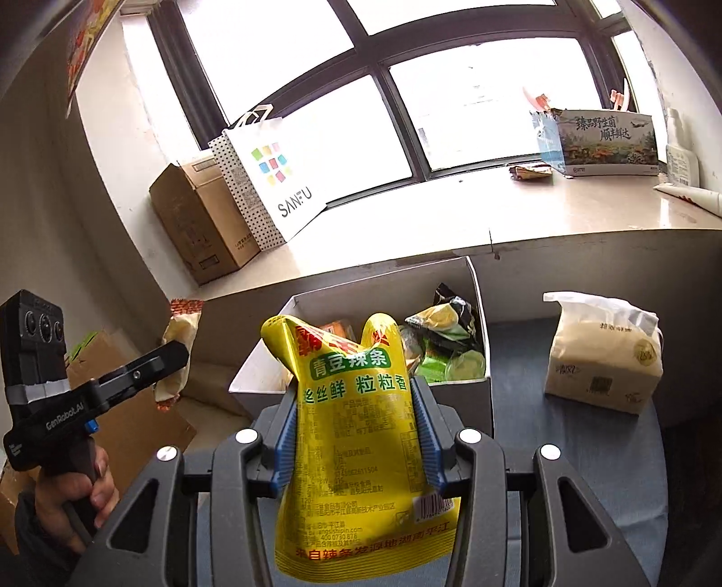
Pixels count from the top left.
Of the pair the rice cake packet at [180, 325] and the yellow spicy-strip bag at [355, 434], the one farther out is the rice cake packet.
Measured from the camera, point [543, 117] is 41.1 centimeters away.
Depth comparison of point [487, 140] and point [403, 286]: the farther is point [487, 140].
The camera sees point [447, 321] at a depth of 29.2 centimeters.
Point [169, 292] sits 77.7 centimeters from the camera.
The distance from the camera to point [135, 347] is 100.8 centimeters.
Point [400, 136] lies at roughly 73.9 centimeters from the camera.
